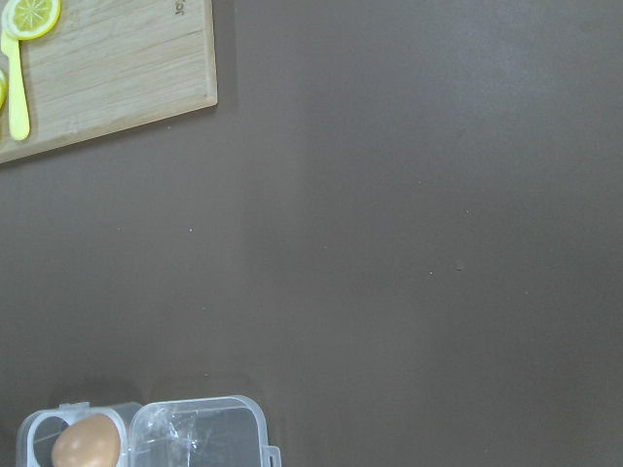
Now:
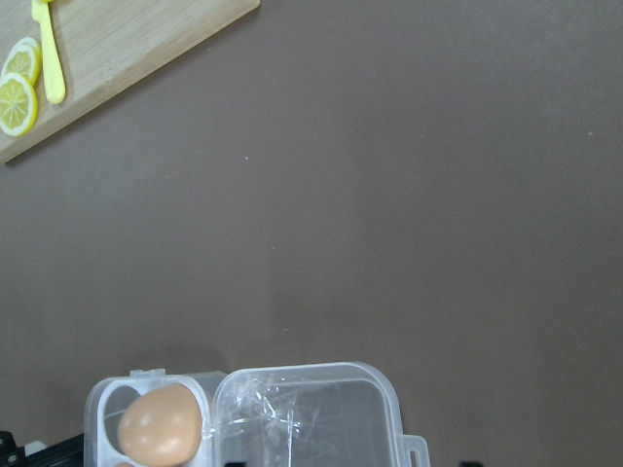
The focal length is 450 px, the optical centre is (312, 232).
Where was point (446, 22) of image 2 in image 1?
[350, 165]
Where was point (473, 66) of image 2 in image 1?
[362, 204]
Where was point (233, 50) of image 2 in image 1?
[187, 135]
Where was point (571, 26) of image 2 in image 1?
[428, 194]
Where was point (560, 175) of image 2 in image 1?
[404, 297]
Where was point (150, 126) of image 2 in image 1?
[105, 180]
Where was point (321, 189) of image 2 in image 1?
[243, 269]
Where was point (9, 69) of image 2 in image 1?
out of view
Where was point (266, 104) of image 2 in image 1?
[208, 189]
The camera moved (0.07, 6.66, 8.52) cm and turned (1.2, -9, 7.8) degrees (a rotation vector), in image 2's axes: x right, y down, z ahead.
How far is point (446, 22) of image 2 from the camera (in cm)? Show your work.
In image 1: (350, 165)
Lens distortion: small
Without the rotation = (350, 165) rotated by (-1.2, 9, -7.8) degrees = (413, 164)
Shift in y = 164 - 22 = 142 px
Pixels from centre = 164 - 232 = -68 px
Depth = (focal length * move down - pixels from centre * move ahead) / shift = (450 * 6.66 - (-68) * 8.52) / 142 = (2997 - (-579.36)) / 142 = 3576.36 / 142 = 25.2 cm
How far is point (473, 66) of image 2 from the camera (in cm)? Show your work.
In image 1: (362, 204)
Lens distortion: small
Without the rotation = (362, 204) rotated by (-1.2, 9, -7.8) degrees = (431, 201)
Shift in y = 201 - 66 = 135 px
Pixels from centre = 201 - 232 = -31 px
Depth = (focal length * move down - pixels from centre * move ahead) / shift = (450 * 6.66 - (-31) * 8.52) / 135 = (2997 - (-264.12)) / 135 = 3261.12 / 135 = 24.2 cm
